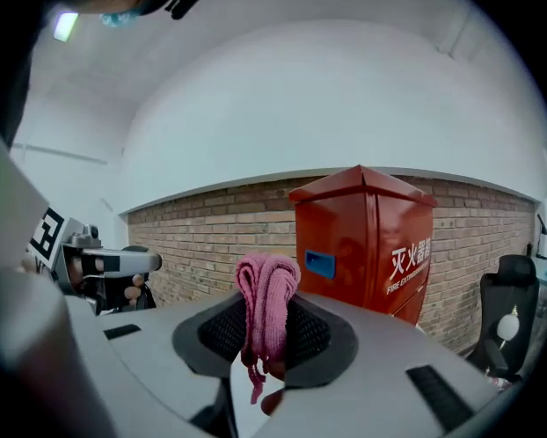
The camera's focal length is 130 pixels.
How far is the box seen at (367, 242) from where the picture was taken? 13.9 centimetres.
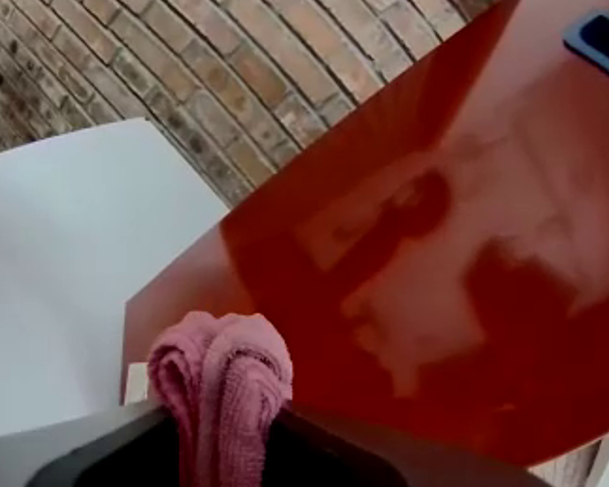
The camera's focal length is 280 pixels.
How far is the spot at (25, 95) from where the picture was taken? 44.2 centimetres.
